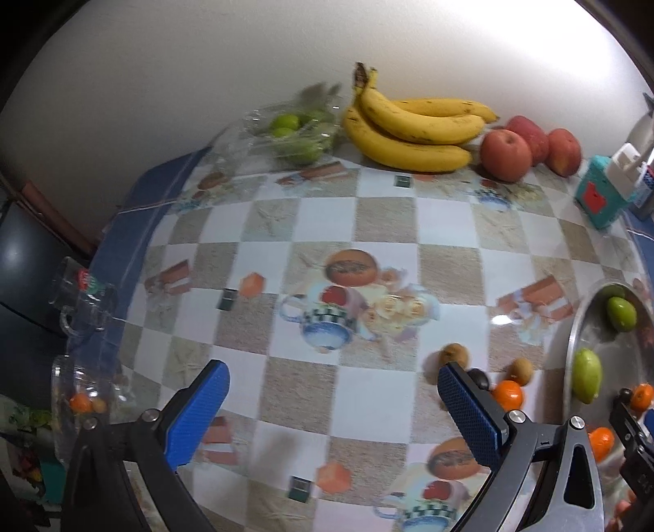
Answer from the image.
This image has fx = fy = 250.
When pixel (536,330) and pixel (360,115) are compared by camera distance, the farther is pixel (360,115).
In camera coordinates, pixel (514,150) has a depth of 20.7 cm.
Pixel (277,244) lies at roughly 26.8 cm from the camera.
